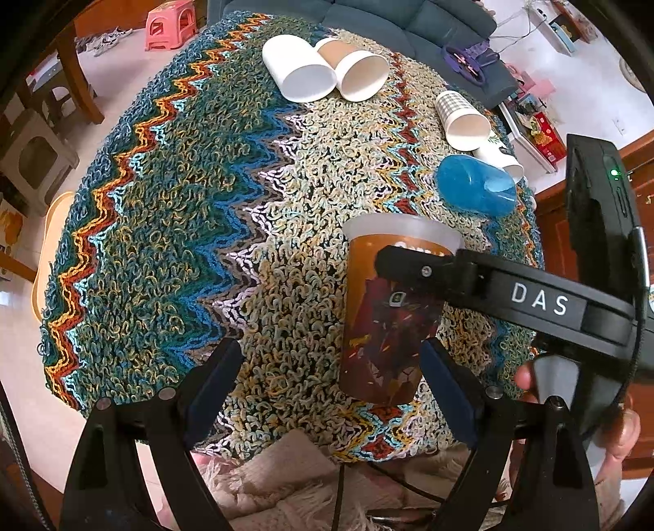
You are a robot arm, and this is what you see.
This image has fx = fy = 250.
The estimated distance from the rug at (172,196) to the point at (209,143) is 6 cm.
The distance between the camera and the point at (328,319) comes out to 19 cm.
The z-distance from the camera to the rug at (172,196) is 17 cm.
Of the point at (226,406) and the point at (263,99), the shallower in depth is the point at (226,406).
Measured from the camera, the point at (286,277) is 18 cm away.
